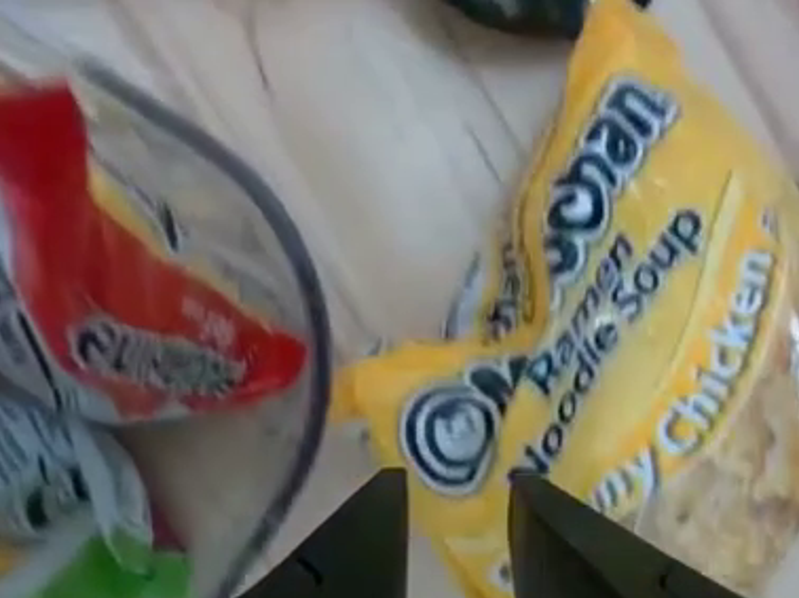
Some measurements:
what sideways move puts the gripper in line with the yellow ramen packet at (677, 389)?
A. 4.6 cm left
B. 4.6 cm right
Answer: B
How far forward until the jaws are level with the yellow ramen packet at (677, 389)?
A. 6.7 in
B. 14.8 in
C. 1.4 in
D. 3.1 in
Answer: C
